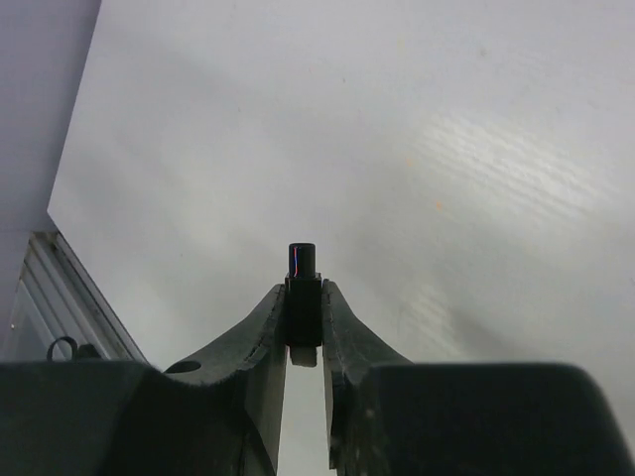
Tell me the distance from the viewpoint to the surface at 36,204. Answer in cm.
I'd estimate 48.5 centimeters.
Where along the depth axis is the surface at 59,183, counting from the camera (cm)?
47.6 centimeters or so.
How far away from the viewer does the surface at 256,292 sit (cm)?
That's 27.3 centimeters.
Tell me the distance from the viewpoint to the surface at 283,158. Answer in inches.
Depth: 10.2 inches.
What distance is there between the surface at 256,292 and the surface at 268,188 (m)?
Around 0.072 meters.
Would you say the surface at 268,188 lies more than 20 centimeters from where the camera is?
yes
